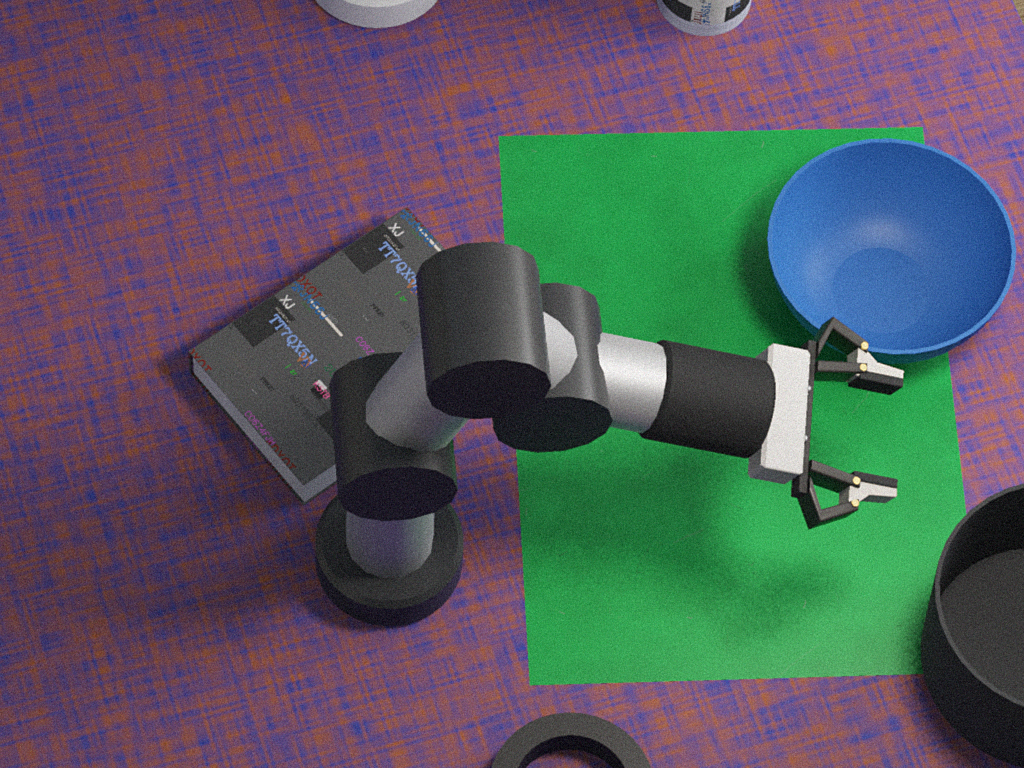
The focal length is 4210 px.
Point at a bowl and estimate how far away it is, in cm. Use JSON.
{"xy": [892, 247], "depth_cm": 296.1}
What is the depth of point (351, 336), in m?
2.879
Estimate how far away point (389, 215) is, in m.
2.962
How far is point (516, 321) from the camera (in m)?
2.529
